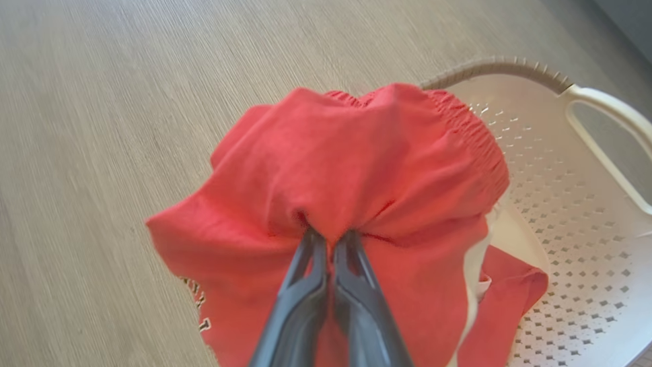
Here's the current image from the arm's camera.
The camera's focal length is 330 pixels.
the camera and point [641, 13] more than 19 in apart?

No.

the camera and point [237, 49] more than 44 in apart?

No.

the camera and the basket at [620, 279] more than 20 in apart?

No.

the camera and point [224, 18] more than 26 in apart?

No.

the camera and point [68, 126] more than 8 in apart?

Yes.

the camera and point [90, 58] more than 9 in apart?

Yes.

